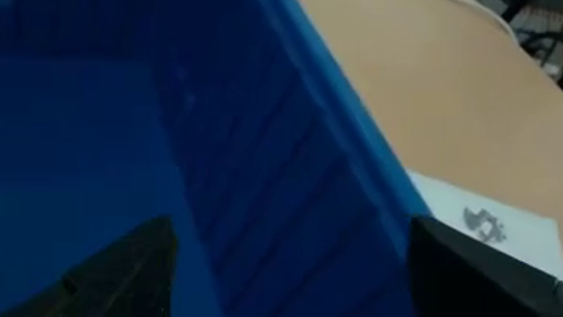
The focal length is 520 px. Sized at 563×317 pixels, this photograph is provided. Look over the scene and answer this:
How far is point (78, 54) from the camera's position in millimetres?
470

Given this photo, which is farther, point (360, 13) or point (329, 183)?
point (360, 13)

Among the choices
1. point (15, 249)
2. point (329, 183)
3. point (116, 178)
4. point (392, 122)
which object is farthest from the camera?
point (392, 122)

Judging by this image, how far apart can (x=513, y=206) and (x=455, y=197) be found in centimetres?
8.7

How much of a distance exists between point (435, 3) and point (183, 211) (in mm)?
780

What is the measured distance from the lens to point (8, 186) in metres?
0.387

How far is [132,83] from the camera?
51.3 cm

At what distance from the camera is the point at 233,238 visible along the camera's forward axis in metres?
0.375

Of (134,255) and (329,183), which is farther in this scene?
(329,183)

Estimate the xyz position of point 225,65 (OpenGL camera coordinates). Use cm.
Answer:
(-4.2, 7.0, -38.4)

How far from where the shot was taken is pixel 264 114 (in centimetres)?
33.7

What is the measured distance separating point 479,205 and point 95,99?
0.425 metres

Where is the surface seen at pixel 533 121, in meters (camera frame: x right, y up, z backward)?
(0.386, 0.058, -0.823)

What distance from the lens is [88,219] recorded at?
398 mm

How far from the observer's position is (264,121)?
337mm

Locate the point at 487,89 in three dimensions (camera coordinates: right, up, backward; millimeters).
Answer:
(323, 109, -838)

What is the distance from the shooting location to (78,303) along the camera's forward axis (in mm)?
65

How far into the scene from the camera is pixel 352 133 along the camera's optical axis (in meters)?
0.273

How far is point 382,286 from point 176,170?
0.265 metres

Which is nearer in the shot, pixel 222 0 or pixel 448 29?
pixel 222 0

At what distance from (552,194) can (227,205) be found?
499 millimetres

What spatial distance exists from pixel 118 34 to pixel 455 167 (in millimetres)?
420

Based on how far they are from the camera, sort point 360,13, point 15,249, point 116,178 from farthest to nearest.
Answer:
point 360,13
point 116,178
point 15,249
